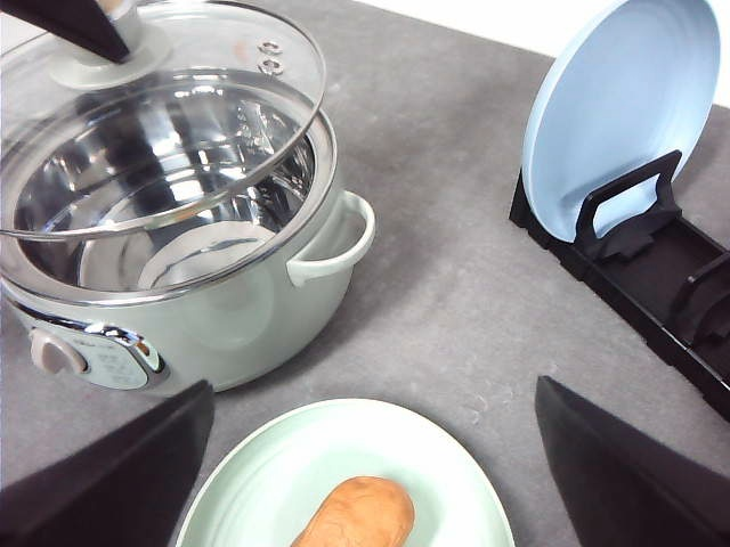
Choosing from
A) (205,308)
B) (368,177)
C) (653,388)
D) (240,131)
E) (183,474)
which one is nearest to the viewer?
(183,474)

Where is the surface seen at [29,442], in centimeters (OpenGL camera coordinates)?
(-25.1, -12.4, -37.6)

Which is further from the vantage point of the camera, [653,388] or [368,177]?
[368,177]

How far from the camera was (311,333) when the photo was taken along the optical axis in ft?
1.251

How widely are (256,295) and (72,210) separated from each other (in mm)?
203

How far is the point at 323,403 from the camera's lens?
35.9 centimetres

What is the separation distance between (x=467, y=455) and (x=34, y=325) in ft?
0.912

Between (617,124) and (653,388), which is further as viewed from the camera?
(617,124)

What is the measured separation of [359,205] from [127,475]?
27.3cm

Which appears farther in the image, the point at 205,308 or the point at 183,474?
the point at 205,308

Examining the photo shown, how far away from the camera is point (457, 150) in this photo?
562mm

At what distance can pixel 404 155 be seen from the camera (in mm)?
561

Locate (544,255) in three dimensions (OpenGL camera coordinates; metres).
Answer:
(0.154, 0.015, -0.468)

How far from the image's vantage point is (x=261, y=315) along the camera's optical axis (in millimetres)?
328

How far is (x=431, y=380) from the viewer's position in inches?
15.58

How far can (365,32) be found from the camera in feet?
2.401

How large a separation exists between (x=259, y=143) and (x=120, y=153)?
0.118 metres

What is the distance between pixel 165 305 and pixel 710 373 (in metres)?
0.364

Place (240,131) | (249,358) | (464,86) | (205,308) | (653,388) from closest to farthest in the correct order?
(205,308), (249,358), (653,388), (240,131), (464,86)

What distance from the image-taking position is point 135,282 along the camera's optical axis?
1.379ft

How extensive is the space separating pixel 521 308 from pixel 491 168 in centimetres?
17.9

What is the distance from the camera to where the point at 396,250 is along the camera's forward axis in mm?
478

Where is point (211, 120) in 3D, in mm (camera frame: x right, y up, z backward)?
(-134, 125, -426)
